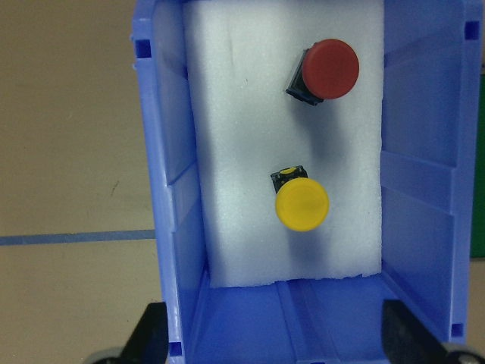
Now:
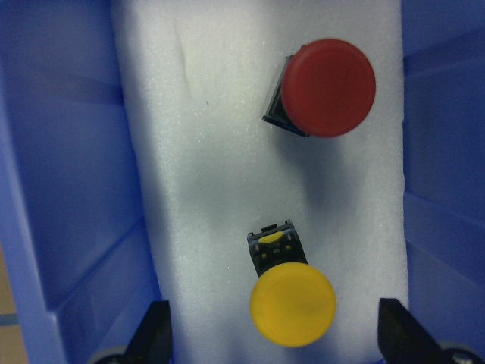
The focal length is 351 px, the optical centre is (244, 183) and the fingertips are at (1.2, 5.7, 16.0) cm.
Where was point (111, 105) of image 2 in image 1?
[183, 78]
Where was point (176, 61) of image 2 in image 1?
[226, 50]
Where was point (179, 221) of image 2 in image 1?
[222, 163]
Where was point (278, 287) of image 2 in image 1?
[293, 191]
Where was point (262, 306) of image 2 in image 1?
[283, 203]
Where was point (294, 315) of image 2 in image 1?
[302, 210]
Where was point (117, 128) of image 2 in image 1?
[185, 94]
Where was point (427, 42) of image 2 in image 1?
[398, 45]
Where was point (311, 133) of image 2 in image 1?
[319, 98]
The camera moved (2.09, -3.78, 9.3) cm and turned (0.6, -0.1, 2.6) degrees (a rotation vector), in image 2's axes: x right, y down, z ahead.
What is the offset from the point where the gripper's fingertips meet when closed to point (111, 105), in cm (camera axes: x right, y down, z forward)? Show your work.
Match in image 1: (183, 78)
Lens distortion: small
Without the rotation = (183, 78) rotated by (-0.6, 0.1, -2.6) degrees = (179, 85)
Parallax in x = 179 − 111 = 68 px
Pixels from centre = 179 − 244 = -65 px
Depth = (focal length × move right − pixels from centre × move ahead) / parallax = (351 × 2.09 − (-65) × 9.3) / 68 = (733.59 − (-604.5)) / 68 = 1338.09 / 68 = 19.7 cm
Right of the camera = (x − centre x) × depth / focal length = (111 − 244) × 19.7 / 351 = -7.5 cm
Down from the camera = (y − centre y) × depth / focal length = (105 − 183) × 19.7 / 351 = -4.4 cm
From the fingertips = (right, down, depth) − fingertips = (-7.5, -4.4, 19.7) − (1.2, 5.7, 16.0) = (-8.7, -10.1, 3.7) cm
If I closed now, would that point be between the fingertips? no
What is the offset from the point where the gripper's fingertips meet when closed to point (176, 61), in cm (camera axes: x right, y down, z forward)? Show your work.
Match in image 1: (226, 50)
Lens distortion: small
Without the rotation = (226, 50) rotated by (-0.6, 0.1, -2.6) degrees = (221, 55)
Parallax in x = 221 − 176 = 45 px
Pixels from centre = 221 − 244 = -23 px
Depth = (focal length × move right − pixels from centre × move ahead) / parallax = (351 × 2.09 − (-23) × 9.3) / 45 = (733.59 − (-213.9)) / 45 = 947.49 / 45 = 21.1 cm
Right of the camera = (x − centre x) × depth / focal length = (176 − 244) × 21.1 / 351 = -4.1 cm
Down from the camera = (y − centre y) × depth / focal length = (61 − 183) × 21.1 / 351 = -7.3 cm
From the fingertips = (right, down, depth) − fingertips = (-4.1, -7.3, 21.1) − (1.2, 5.7, 16.0) = (-5.3, -13.0, 5.1) cm
If I closed now, would that point be between the fingertips? no
